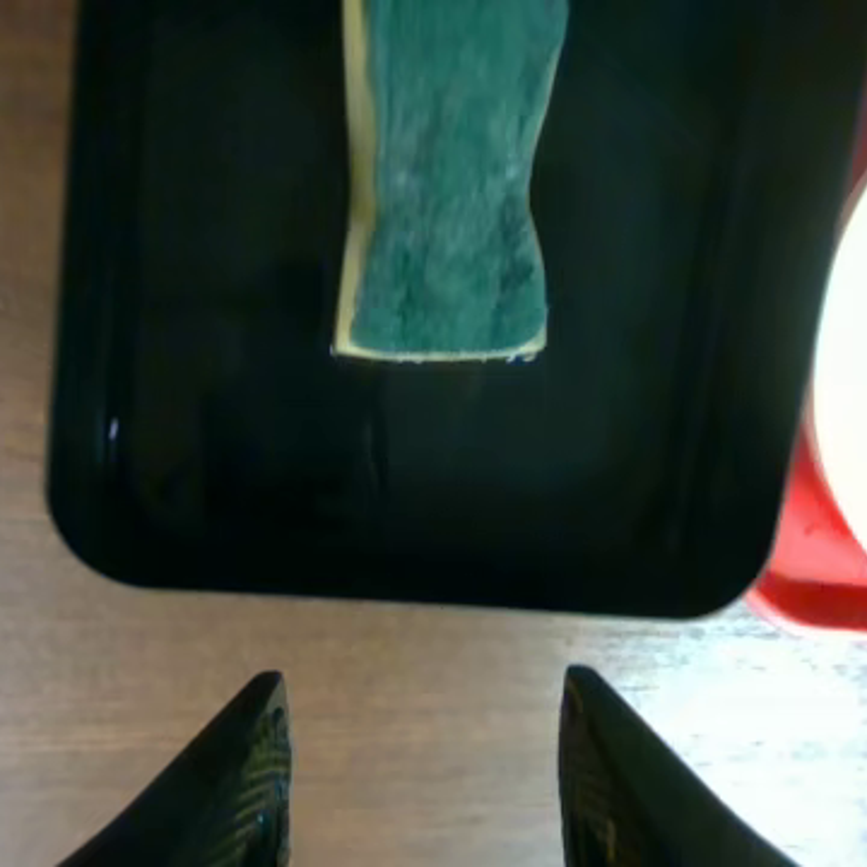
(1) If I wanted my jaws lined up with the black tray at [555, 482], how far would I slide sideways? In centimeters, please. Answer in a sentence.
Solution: The left/right gap between the gripper fingers and the black tray at [555, 482] measures 3.9 cm to the right.
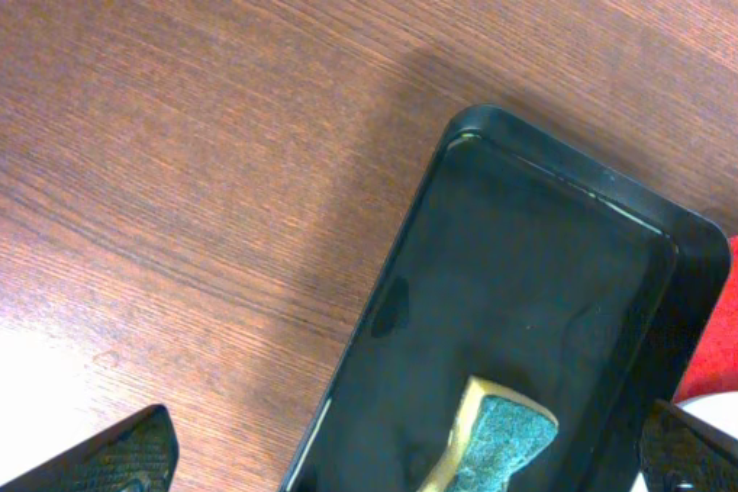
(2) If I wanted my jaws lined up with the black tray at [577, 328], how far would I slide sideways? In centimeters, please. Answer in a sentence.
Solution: The left/right gap between the gripper fingers and the black tray at [577, 328] measures 10.8 cm to the right.
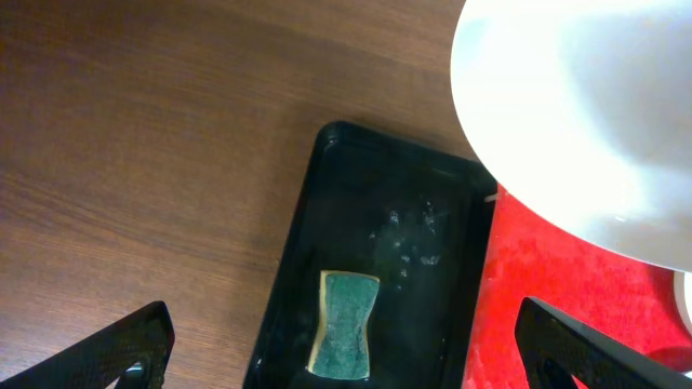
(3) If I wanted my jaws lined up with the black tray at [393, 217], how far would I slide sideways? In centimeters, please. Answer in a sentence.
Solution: The left/right gap between the gripper fingers and the black tray at [393, 217] measures 4.9 cm to the right.
